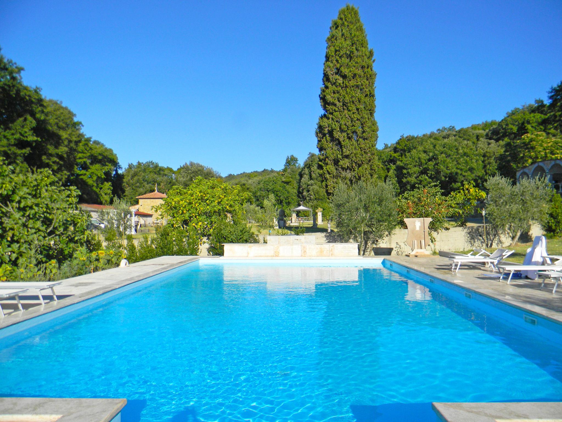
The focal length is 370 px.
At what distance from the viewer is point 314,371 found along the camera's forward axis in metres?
4.57

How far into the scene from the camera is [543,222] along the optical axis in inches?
725

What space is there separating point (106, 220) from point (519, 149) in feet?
125

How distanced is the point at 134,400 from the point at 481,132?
60.6 metres

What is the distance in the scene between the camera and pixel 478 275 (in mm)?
9375

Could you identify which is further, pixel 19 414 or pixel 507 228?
pixel 507 228

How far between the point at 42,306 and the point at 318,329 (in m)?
4.68

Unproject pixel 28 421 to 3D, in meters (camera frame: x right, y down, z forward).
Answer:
(-1.72, 1.43, 2.48)

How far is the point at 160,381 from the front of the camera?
4301mm

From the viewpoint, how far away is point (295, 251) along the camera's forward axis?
15.1 meters

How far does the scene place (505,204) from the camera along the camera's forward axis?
17047 millimetres

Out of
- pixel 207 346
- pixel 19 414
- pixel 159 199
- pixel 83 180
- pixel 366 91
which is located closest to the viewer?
pixel 19 414

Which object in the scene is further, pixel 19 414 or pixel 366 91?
pixel 366 91

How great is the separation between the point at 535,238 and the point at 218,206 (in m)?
11.9

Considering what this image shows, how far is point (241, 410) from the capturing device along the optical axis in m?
3.71

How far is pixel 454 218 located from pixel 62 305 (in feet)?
58.5

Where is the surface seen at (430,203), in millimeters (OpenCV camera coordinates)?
(6860, -347, 16812)

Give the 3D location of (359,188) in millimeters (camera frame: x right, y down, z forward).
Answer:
(3585, -1016, 16609)

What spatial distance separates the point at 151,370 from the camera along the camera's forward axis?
4.60m

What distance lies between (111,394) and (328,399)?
7.68 ft

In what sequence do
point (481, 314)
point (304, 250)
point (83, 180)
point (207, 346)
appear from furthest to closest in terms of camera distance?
point (83, 180) > point (304, 250) > point (481, 314) > point (207, 346)

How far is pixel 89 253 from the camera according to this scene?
35.3 feet

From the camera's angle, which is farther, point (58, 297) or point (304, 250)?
point (304, 250)
